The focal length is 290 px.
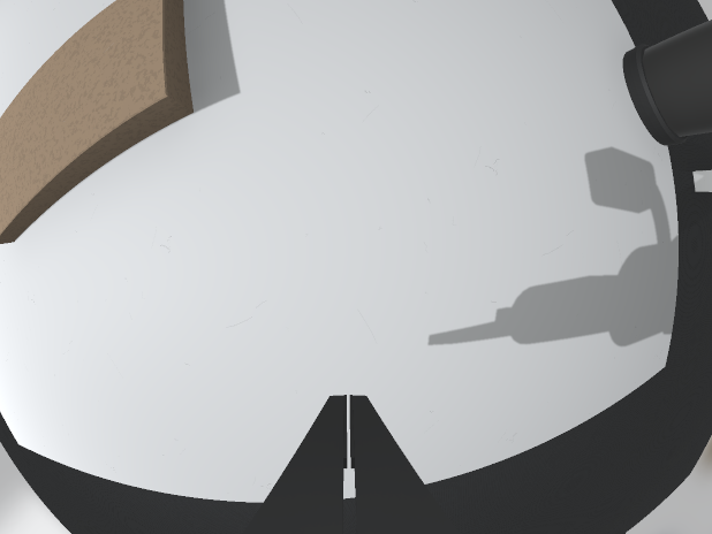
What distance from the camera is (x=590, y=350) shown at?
0.521ft

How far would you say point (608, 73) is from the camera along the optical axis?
12.7 centimetres

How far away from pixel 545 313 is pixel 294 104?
187 millimetres

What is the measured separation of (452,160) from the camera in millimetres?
139

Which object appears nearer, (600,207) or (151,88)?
(151,88)

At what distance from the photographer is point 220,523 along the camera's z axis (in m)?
1.025

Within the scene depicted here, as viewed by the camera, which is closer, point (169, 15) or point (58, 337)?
point (169, 15)

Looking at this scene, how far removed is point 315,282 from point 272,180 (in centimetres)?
5.6

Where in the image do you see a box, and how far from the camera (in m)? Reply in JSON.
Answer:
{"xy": [93, 111], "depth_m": 0.100}

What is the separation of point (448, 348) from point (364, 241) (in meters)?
0.076

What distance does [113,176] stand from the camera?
134mm

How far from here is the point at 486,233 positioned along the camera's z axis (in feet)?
0.475

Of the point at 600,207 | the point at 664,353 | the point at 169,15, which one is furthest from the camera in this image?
the point at 664,353

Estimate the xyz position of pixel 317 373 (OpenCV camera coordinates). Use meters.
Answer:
(-0.021, 0.059, 0.155)

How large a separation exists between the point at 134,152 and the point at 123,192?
26 mm

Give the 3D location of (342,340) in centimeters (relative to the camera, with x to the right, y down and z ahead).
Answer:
(-0.7, 3.9, 15.2)

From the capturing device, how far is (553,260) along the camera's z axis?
0.485 ft

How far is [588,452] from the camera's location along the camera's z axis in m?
1.005
